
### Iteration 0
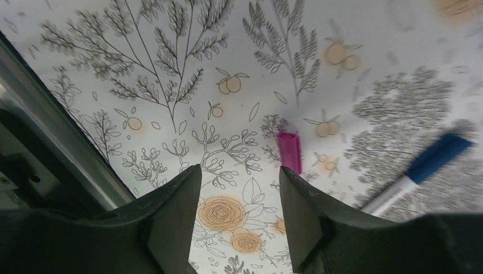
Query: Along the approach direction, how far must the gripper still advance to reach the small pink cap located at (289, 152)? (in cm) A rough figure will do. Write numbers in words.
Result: two centimetres
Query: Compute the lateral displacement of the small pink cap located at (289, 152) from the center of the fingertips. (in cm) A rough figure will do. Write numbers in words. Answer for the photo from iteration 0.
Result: right by three centimetres

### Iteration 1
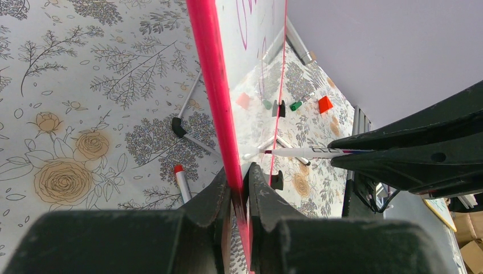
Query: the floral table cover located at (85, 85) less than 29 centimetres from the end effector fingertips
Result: yes

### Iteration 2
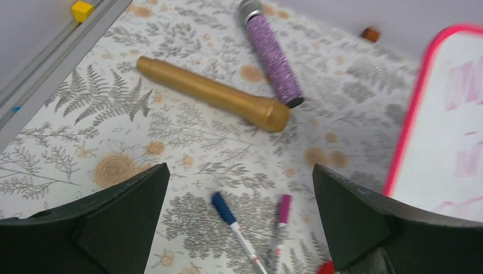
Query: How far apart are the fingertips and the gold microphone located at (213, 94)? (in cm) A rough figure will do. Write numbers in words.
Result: twenty-two centimetres
